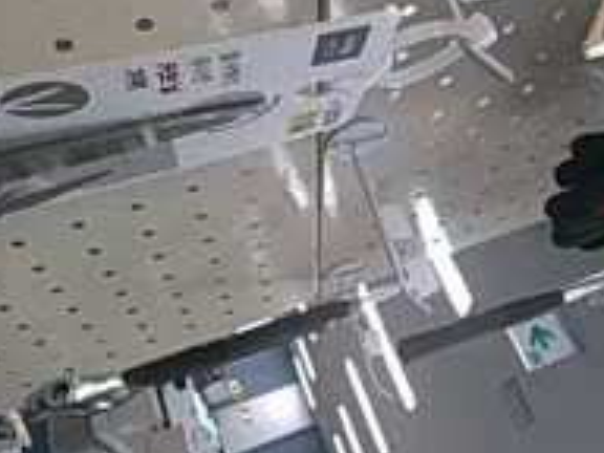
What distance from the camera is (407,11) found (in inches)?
11.45

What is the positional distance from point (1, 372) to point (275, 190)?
0.225m

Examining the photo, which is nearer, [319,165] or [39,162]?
[39,162]

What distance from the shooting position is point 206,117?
0.166 metres

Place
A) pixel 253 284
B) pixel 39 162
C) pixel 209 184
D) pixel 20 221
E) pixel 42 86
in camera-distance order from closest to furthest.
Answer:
pixel 42 86
pixel 39 162
pixel 20 221
pixel 209 184
pixel 253 284

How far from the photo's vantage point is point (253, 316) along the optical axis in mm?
537

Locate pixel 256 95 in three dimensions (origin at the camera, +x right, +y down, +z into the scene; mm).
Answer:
(-11, -31, 164)

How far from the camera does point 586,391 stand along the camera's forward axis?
2.684 metres

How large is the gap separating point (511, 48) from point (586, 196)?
0.278 ft

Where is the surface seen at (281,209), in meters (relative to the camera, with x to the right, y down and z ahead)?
(-0.011, -0.010, 0.403)

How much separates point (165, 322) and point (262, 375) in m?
5.853

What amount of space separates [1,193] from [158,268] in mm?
243

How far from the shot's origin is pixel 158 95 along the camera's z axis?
0.149 metres

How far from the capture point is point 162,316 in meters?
0.473

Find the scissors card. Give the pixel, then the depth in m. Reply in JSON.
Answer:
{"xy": [89, 114], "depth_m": 0.150}

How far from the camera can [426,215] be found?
0.485 m

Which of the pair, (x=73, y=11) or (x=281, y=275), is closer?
(x=73, y=11)

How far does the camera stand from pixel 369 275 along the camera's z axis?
54.3 cm
